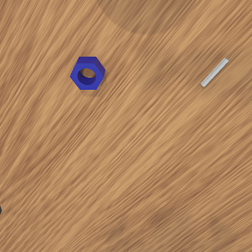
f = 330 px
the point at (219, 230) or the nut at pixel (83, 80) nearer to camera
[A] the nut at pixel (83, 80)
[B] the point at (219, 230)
[A] the nut at pixel (83, 80)
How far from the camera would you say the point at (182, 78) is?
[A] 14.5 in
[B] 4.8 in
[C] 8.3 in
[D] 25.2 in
[A] 14.5 in
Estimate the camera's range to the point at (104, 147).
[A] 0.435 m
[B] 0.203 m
[A] 0.435 m
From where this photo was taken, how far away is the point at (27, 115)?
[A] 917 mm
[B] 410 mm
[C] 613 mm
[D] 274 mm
[B] 410 mm
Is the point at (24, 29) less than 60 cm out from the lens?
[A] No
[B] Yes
[B] Yes
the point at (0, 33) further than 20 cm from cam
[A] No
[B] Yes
[B] Yes
